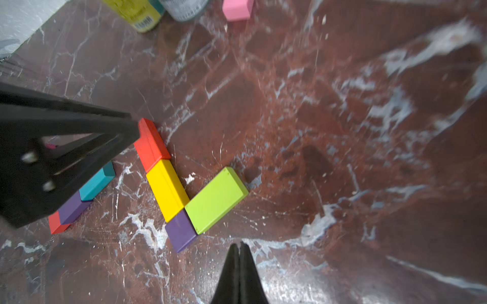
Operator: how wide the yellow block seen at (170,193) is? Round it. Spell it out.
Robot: Three centimetres
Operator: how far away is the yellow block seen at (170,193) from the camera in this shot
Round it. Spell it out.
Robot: Eighteen centimetres
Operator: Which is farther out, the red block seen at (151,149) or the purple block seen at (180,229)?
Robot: The red block
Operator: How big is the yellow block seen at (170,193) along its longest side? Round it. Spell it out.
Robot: Six centimetres
